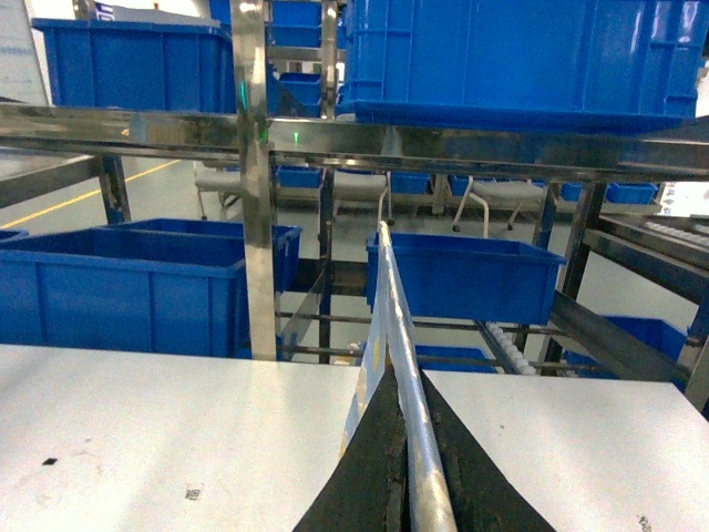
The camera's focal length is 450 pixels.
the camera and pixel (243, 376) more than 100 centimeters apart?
No
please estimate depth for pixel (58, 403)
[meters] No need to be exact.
Approximately 0.57 meters
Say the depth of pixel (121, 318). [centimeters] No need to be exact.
Approximately 75 centimeters
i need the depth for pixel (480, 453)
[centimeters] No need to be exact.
Approximately 7 centimeters
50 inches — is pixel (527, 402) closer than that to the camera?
Yes
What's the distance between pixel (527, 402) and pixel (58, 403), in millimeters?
Approximately 623 millimeters
